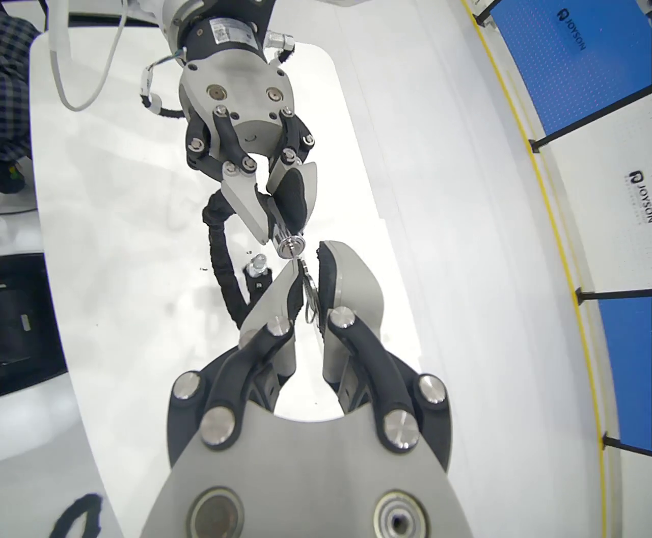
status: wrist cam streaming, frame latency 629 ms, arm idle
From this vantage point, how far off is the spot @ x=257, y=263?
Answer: 42.3 centimeters
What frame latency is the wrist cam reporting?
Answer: The wrist cam is reporting a frame latency of 629 ms.
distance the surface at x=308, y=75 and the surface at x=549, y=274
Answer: 251.2 centimeters
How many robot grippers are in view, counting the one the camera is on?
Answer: Two grippers
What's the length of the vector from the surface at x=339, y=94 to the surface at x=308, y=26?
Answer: 124.0 centimeters
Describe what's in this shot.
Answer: Two grey and black robot grippers face each other over a white table, with small shiny metal parts between their fingertips, a black cable or hose on the table, and blue and white panels along the right side.
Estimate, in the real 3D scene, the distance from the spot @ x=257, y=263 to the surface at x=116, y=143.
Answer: 30.5 centimeters
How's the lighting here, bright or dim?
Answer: Bright, with the white tabletop washed out
